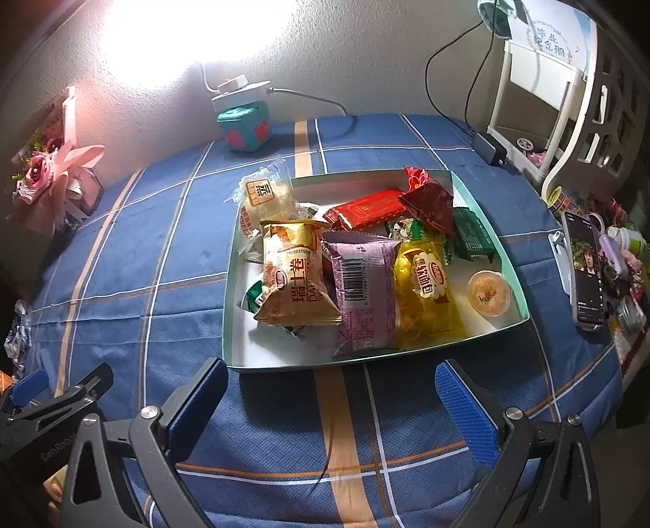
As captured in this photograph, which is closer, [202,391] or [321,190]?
[202,391]

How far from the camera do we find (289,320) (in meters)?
0.19

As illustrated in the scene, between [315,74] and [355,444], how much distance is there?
0.60 metres

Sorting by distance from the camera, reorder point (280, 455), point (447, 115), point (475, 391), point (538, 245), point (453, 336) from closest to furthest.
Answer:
point (475, 391), point (280, 455), point (453, 336), point (538, 245), point (447, 115)

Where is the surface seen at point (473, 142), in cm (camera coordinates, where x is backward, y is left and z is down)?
(-38.0, -29.2, -28.6)

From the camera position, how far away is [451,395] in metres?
0.09

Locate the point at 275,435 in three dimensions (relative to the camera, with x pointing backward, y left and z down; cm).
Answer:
(-18.2, 4.6, 12.9)

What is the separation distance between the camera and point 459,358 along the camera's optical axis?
0.20 metres

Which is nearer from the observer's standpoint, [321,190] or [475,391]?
[475,391]

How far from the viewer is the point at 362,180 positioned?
0.31 metres

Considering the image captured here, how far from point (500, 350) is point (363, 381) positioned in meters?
0.14

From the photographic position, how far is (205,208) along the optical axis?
0.34 m

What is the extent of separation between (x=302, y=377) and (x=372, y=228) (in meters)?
0.17

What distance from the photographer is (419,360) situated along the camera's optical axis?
0.21 meters

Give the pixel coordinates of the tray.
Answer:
(325, 364)

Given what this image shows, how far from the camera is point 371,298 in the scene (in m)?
0.19

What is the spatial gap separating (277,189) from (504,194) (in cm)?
35.6

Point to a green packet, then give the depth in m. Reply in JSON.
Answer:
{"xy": [254, 295], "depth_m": 0.210}

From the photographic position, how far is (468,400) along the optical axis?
0.08 meters
